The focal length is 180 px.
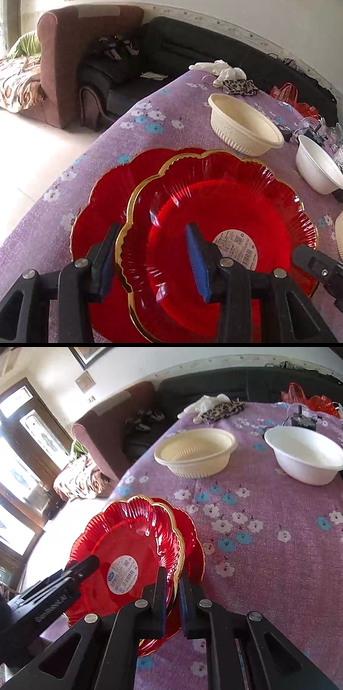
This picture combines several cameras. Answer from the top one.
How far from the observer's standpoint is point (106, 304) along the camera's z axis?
3.54 inches

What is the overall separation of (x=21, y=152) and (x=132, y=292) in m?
1.44

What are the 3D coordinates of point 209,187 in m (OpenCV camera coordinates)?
(0.033, 0.014, 0.157)

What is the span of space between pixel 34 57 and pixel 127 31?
1.13 metres

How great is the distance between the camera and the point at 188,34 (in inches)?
45.73

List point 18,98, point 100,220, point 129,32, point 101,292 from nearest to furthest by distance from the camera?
1. point 101,292
2. point 100,220
3. point 18,98
4. point 129,32

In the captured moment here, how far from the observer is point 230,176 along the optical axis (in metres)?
0.17

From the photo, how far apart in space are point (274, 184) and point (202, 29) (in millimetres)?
1533

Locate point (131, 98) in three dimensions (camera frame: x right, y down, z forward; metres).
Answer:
(-0.229, -0.434, 1.009)

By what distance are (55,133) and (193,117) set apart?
1.31 metres

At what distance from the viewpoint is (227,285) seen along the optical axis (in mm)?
64

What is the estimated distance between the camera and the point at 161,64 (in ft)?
4.23

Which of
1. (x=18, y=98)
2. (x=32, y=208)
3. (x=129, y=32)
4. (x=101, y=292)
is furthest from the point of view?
(x=129, y=32)

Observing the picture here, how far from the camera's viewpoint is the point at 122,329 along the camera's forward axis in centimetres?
8.0

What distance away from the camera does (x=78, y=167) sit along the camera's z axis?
7.56 inches

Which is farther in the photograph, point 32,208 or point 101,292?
point 32,208

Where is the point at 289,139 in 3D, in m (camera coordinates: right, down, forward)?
(0.305, -0.083, 0.397)

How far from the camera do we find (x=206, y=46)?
3.855 feet

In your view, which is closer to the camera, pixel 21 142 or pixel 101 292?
pixel 101 292

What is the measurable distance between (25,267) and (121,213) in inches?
4.16

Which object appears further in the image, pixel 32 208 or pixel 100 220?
pixel 32 208

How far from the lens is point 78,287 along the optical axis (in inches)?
2.23

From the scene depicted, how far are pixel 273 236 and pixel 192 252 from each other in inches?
3.75
